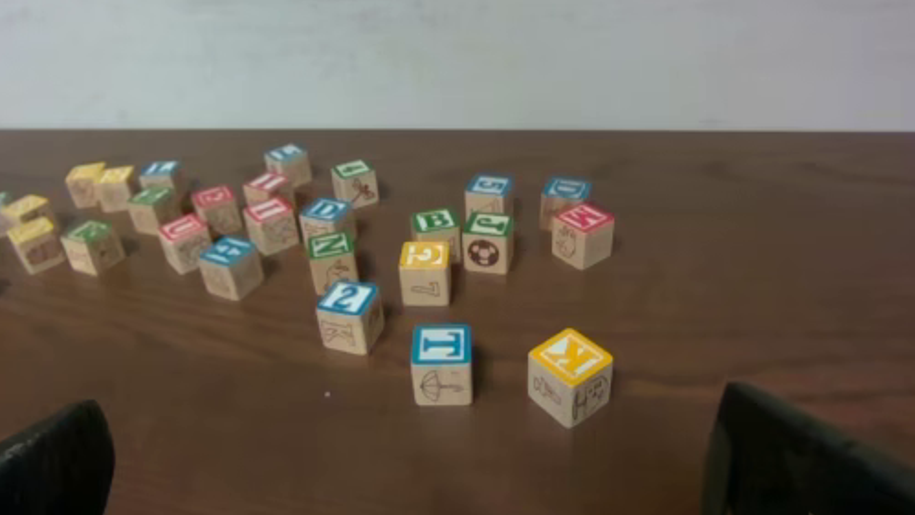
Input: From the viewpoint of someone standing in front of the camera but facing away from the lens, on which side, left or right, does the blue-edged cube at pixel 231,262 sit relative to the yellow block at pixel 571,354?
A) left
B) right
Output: A
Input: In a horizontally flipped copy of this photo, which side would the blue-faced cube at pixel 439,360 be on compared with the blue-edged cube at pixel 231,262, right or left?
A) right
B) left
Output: B
